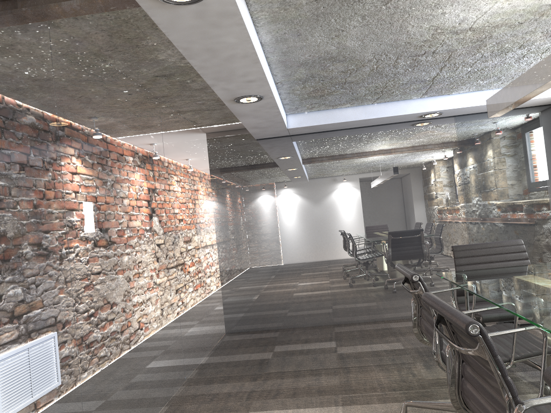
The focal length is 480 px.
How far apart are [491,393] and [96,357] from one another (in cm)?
177

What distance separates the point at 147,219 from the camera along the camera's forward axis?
3158 mm

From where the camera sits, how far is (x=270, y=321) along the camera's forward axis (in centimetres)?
502

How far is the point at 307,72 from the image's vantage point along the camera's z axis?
338 centimetres

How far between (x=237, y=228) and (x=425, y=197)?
1980mm

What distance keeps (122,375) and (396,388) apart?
65.5 inches

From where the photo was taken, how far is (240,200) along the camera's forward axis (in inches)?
200

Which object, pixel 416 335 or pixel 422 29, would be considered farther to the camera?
pixel 422 29

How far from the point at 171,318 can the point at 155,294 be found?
1.17ft

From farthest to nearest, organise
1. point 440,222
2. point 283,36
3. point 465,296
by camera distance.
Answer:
point 440,222 > point 465,296 > point 283,36

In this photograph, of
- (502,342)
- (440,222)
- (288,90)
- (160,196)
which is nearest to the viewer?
(502,342)

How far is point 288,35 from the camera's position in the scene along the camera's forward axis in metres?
2.66

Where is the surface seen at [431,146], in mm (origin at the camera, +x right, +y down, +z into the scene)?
(1603, -621, 4895)

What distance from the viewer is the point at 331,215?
4.98 metres

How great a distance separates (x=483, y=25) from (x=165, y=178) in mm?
2371

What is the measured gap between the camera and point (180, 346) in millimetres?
3554

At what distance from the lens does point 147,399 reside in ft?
9.32

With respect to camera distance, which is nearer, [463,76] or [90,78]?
[90,78]

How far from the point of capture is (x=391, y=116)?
457cm

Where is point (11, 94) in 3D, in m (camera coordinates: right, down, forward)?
(-1.03, -0.43, 1.86)

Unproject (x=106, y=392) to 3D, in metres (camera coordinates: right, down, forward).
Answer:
(-0.84, 0.92, 2.36)

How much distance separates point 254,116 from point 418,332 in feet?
7.34
